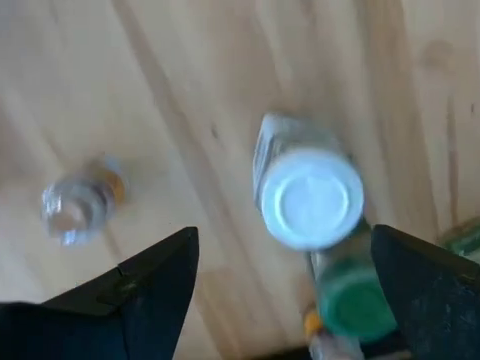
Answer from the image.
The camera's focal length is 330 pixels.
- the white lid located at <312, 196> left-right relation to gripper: right
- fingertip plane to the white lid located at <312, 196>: 1.5 inches
